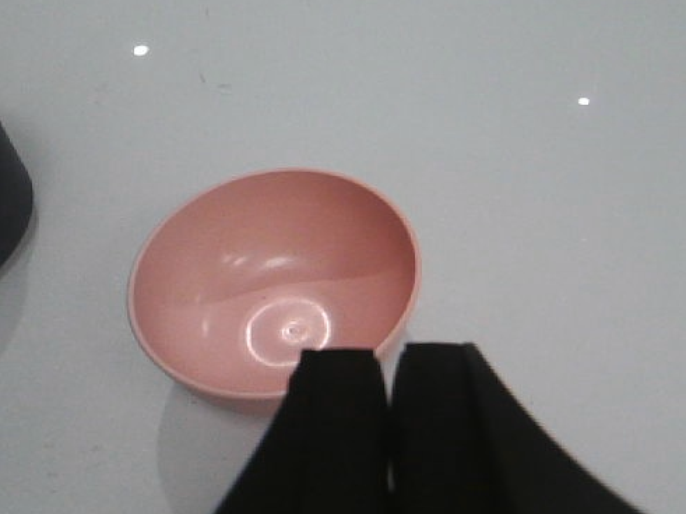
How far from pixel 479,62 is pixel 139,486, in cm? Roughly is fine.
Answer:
37
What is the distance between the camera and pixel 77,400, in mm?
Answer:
355
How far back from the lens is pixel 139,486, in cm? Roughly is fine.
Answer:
32
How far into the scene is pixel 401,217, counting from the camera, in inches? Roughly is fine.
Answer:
13
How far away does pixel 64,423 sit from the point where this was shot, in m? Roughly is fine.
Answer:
0.35
